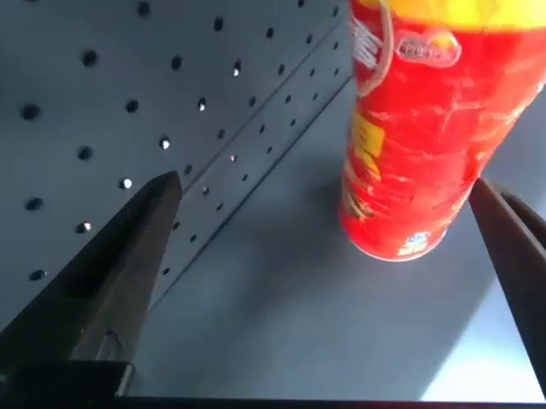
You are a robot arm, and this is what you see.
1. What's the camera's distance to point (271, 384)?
204 mm
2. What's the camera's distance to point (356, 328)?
208 mm
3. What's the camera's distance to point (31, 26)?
102 mm
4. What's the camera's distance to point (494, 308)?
200 mm
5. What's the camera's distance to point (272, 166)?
256 mm
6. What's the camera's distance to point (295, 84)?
221 mm
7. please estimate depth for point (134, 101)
142 mm
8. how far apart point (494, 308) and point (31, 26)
237 mm
